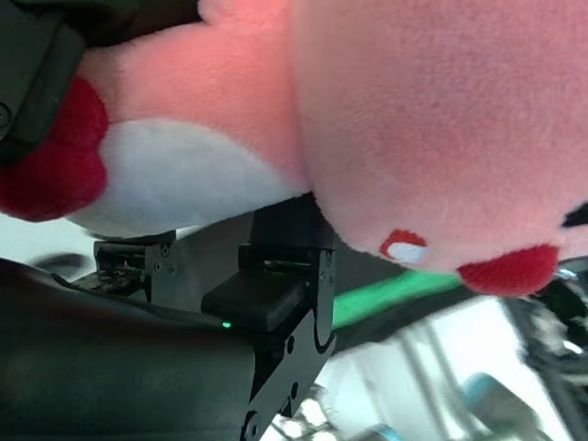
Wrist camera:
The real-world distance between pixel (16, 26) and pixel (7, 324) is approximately 4.1 cm.
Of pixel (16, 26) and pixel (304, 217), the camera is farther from pixel (304, 217).
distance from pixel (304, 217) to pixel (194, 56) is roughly 6.2 cm
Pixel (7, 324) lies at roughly 5.4 cm from the camera.
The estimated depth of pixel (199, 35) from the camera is 8.2 cm.
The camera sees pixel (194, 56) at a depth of 8.1 cm.
